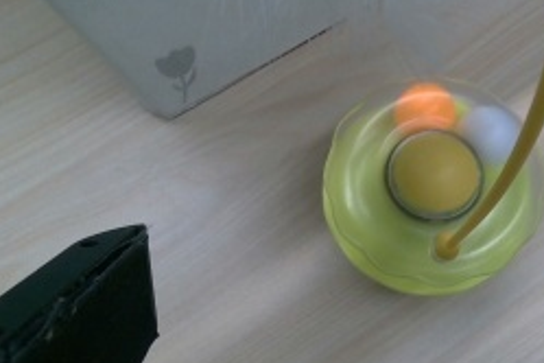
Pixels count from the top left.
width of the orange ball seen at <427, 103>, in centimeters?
2.4 cm.
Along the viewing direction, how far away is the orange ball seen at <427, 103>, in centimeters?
18.5 cm.
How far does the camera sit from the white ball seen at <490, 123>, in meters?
0.183 m.
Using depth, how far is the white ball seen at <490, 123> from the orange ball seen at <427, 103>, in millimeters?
26 mm.
